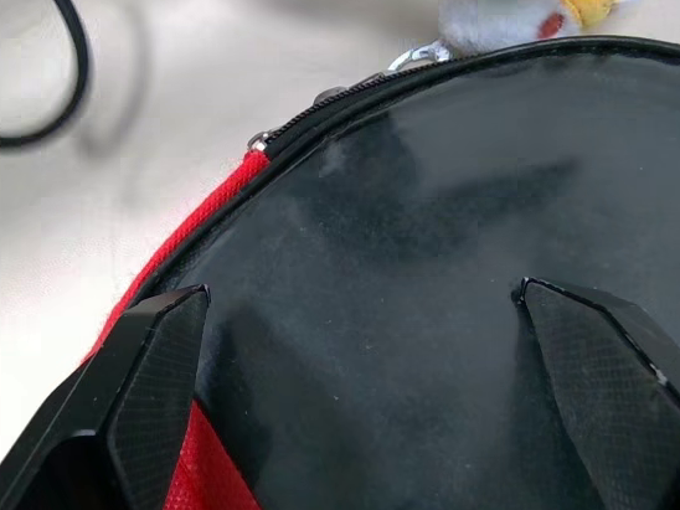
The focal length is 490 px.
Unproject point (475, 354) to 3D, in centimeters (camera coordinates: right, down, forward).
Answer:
(2.9, 2.1, 10.6)

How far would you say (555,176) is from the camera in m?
0.12

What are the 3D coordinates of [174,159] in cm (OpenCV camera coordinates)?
(-5.3, -3.1, 15.5)

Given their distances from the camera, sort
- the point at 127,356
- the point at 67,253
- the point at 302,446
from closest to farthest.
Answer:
the point at 127,356, the point at 302,446, the point at 67,253

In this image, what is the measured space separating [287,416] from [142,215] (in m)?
0.08

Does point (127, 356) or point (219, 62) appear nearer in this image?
point (127, 356)

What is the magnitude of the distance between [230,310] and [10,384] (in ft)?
0.20

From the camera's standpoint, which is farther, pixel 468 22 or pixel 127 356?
pixel 468 22

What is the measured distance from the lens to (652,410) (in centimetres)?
6.8

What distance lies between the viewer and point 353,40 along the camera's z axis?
18.0 centimetres

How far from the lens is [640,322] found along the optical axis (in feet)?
0.25

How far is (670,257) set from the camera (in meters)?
0.12

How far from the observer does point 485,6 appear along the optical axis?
0.16 m

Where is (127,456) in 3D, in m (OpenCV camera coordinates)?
(-0.028, 0.026, 0.063)

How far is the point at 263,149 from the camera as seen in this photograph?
0.12m

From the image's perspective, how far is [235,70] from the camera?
176 mm

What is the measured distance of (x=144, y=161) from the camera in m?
0.15

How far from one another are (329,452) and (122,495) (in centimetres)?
4.5

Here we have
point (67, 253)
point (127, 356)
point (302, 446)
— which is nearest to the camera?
point (127, 356)

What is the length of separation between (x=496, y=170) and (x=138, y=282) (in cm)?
9.3

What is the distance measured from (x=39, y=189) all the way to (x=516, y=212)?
141 mm

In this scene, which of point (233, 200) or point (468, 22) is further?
point (468, 22)
